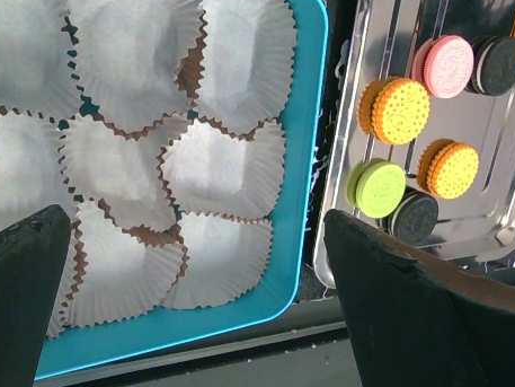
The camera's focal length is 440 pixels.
To line up with the gripper, should the tray at x=411, y=3 travel right or left across the picture?
[1] right
[2] left
[2] left
What is the camera-frame offset (left/right, up/down, forward/back) of the tray at x=411, y=3 relative to the round orange cookie at x=401, y=107?
[1] 0.5cm right, 7.1cm up, 0.6cm back
[2] 0.5cm right, 7.1cm down, 0.6cm back
[1] 0.5cm right, 7.1cm up, 0.6cm back
